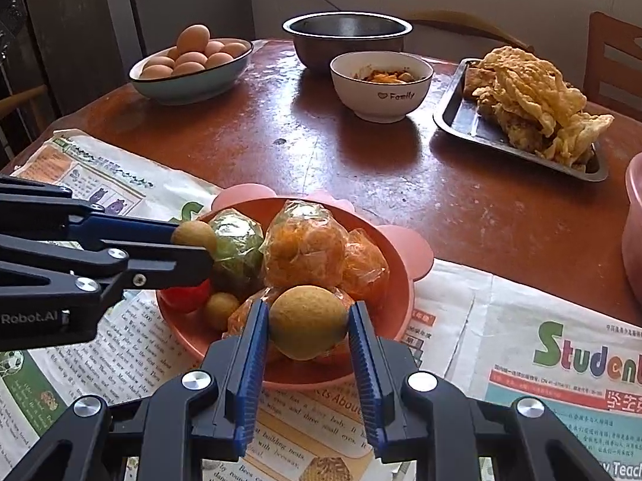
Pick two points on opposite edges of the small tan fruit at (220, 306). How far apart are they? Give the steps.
Real span ≈ 2.1 cm
Endpoints: (210, 325), (229, 293)
Span in pixels = √((229 − 210)² + (325 − 293)²) = 37 px
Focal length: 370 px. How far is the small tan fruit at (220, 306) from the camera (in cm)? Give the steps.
Depth = focal length × real span / span in pixels = 370 × 2.1 / 37 = 21.0 cm
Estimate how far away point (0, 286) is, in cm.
7.5
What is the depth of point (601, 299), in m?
0.199
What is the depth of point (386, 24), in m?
0.494
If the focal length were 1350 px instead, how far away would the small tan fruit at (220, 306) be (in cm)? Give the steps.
Depth = focal length × real span / span in pixels = 1350 × 2.1 / 37 = 76.6 cm
